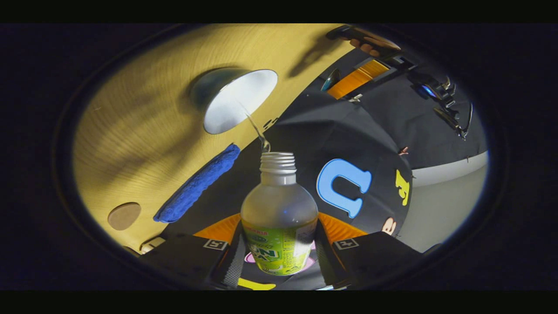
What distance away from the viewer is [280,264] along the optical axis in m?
0.101

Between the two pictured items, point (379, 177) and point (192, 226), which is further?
point (379, 177)

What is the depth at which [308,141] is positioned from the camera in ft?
1.972

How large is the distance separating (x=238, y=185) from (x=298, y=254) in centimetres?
46.3

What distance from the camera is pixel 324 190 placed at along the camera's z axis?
0.544 m

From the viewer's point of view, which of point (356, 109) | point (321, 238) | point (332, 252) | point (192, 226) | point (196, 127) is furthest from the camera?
point (356, 109)

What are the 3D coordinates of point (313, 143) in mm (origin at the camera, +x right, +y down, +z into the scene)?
(149, -87, 597)

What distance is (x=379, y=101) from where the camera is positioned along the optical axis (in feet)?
1.648

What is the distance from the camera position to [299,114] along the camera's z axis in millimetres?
607

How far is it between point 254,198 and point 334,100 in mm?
653

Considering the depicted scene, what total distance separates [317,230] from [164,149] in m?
0.228

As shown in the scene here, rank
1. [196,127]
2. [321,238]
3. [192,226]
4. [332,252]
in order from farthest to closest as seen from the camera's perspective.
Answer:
[192,226] → [196,127] → [321,238] → [332,252]

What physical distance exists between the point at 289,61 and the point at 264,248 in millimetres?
399

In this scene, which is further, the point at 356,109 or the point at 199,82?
the point at 356,109

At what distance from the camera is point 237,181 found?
0.534 metres

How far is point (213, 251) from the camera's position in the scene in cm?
6.3

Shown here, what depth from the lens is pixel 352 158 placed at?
585 millimetres

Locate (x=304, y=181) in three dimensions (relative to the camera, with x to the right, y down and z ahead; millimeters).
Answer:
(110, 102, 586)

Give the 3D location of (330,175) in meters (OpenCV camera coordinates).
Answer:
(0.219, 0.073, 0.562)

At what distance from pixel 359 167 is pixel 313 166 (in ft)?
0.758

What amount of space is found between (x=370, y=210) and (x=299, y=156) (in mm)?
466

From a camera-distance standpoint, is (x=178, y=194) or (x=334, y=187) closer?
(x=178, y=194)

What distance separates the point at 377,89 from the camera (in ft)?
1.617
